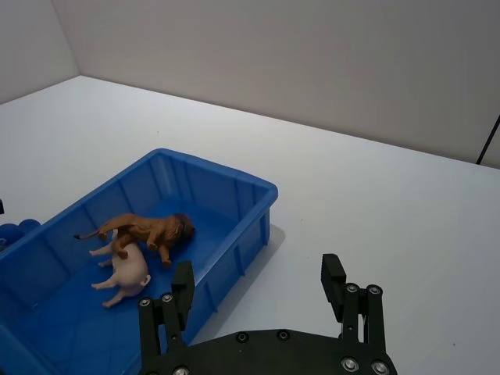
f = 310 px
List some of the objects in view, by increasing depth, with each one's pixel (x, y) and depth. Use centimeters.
- blue plastic bin: [52, 321]; 29.3 cm
- pink toy pig: [130, 273]; 29.8 cm
- brown toy lion: [161, 234]; 31.8 cm
- blue round object: [26, 225]; 36.9 cm

